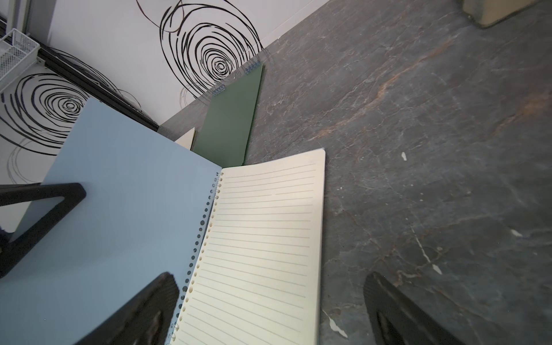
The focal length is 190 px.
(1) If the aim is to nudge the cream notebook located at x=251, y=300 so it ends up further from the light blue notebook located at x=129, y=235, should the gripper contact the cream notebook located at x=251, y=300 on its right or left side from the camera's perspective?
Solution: left
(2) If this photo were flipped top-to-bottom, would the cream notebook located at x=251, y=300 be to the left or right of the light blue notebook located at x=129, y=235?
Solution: right
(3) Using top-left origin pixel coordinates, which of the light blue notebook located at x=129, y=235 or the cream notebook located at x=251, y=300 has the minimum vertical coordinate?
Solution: the light blue notebook
